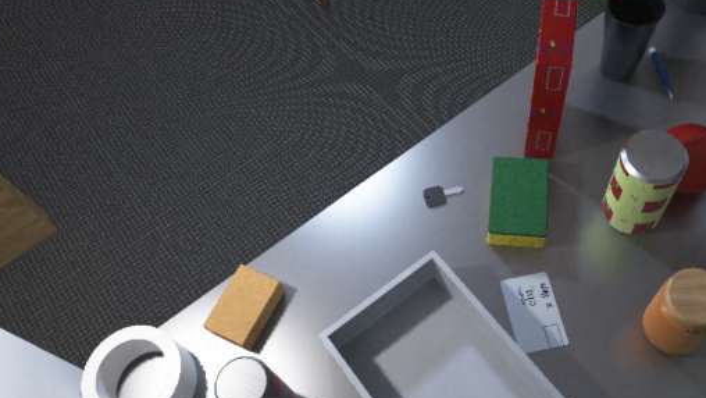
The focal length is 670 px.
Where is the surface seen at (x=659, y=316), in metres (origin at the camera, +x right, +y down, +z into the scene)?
(0.302, 0.116, 0.642)

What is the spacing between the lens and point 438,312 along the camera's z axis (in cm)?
74.2

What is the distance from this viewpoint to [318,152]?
196.3 centimetres

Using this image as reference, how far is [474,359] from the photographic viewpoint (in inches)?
27.99

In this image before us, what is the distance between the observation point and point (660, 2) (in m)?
0.77

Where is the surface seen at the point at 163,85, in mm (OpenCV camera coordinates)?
(-597, -358, 2174)

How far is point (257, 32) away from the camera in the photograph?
2.23 m

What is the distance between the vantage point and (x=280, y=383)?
0.64m

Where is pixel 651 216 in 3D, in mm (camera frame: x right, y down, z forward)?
(325, 19, 711)

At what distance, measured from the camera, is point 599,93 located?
852 mm

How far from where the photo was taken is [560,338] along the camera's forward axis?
709 mm

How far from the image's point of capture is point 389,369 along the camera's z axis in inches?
28.37
